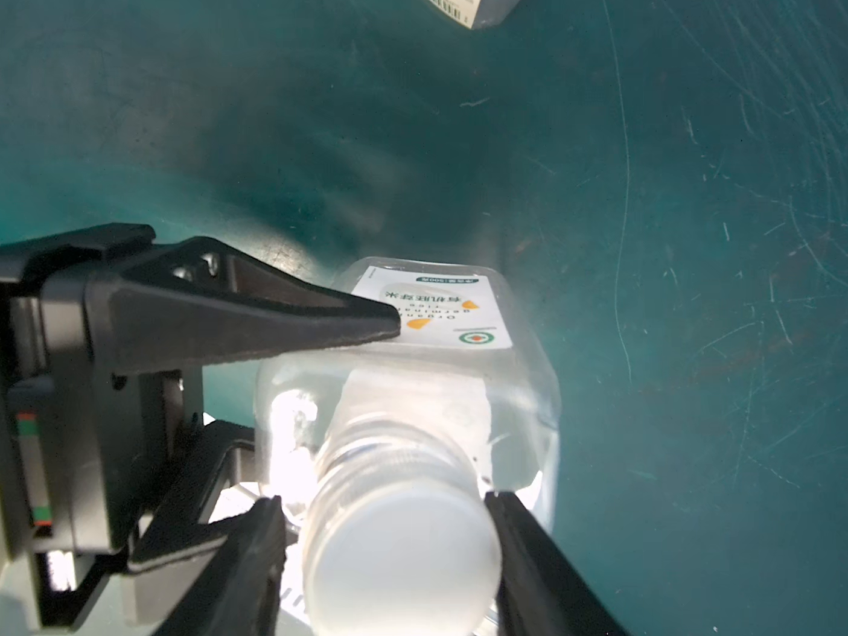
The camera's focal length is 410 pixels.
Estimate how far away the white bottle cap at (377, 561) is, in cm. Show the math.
True size ≈ 3.8 cm
Endpoints: (303, 566), (500, 554)
Size in the image = √((500 - 303)² + (566 - 554)²) = 197 px
Distance = focal length · true size / size in the image = 410 · 3.8 / 197 = 7.9 cm
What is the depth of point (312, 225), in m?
0.237
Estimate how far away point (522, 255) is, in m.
0.222
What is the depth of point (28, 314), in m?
0.092
